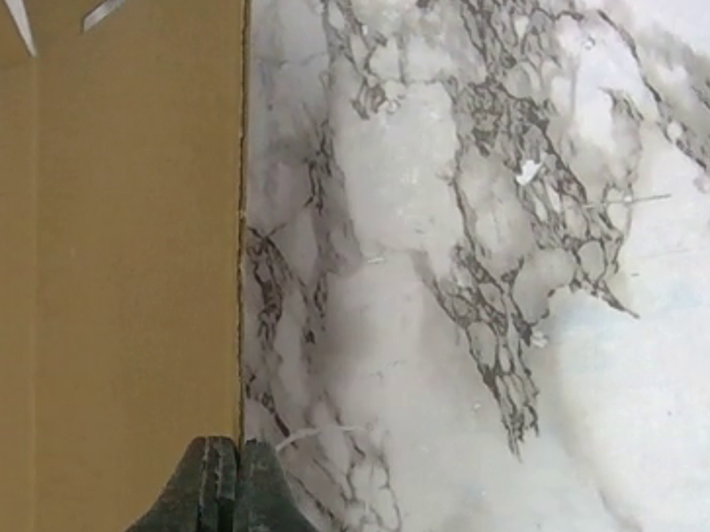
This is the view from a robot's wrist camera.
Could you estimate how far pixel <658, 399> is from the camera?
0.278 m
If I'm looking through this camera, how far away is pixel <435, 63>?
0.298 m
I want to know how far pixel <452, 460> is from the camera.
0.281 m
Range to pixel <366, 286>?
0.291 m
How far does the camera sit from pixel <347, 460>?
0.284 m
